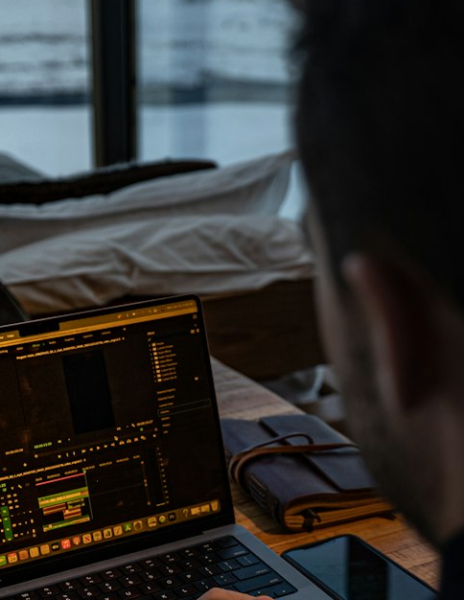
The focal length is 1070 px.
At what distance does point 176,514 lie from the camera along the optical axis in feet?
3.78

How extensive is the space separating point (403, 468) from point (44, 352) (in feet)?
2.19

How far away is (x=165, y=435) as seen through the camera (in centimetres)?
116

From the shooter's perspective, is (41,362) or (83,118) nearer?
(41,362)

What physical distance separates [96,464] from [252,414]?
0.43 meters

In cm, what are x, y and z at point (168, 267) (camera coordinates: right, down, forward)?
(-13, -7, 224)

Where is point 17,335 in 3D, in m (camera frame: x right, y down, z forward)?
(-0.22, 0.04, 1.10)

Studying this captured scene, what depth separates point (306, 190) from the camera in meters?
0.51

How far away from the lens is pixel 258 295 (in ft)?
7.83

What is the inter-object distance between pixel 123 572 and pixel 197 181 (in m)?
1.55

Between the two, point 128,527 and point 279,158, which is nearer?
point 128,527

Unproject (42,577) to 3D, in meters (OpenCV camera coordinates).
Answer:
(-0.19, 0.28, 1.07)

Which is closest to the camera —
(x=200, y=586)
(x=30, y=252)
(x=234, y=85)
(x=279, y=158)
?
(x=200, y=586)

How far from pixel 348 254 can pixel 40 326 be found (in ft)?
2.25

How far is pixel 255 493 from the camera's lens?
124cm

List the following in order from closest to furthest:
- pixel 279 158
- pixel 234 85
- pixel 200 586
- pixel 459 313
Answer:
pixel 459 313 → pixel 200 586 → pixel 279 158 → pixel 234 85

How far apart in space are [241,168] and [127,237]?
427 mm

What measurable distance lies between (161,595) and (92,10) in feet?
13.4

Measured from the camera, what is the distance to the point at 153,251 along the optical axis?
2.26 metres

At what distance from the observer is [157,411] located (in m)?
1.15

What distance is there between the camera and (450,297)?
0.43 m

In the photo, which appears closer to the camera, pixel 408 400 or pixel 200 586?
pixel 408 400

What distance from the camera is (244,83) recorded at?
465cm
